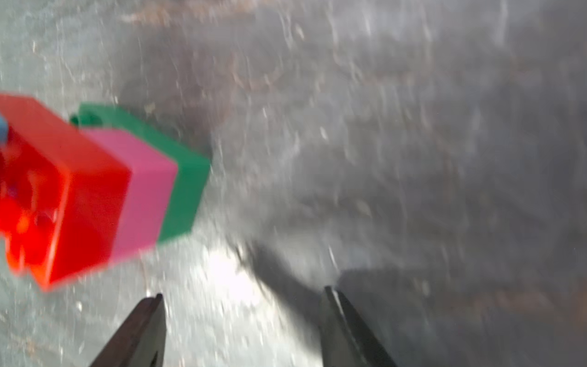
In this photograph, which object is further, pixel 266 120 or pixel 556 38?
pixel 266 120

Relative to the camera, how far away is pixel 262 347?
0.12 m

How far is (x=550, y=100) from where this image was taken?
8.3cm

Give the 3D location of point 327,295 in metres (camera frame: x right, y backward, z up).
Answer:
(0.009, -0.101, -0.031)

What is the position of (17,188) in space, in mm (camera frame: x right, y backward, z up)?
(-75, -73, -2)

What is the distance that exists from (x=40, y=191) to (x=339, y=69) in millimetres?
92

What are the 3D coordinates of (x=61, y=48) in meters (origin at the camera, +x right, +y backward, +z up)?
(-0.134, -0.152, 0.073)

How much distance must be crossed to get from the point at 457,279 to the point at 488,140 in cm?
3.5

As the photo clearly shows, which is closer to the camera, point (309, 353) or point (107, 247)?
point (107, 247)

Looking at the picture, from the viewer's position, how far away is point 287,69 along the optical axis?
0.346ft

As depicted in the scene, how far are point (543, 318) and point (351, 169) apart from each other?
0.178 feet

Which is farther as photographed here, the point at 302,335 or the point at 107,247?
the point at 302,335

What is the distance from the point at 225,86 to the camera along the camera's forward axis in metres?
0.12

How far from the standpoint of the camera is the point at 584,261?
8.5 centimetres

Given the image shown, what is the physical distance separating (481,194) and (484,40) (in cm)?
3.7

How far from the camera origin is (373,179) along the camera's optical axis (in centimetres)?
9.9

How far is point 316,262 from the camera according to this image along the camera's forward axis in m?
0.11

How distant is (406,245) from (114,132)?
10.3 cm

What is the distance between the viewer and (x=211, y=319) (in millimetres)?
128

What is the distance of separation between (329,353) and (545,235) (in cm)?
6.2

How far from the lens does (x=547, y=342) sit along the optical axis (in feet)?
0.29
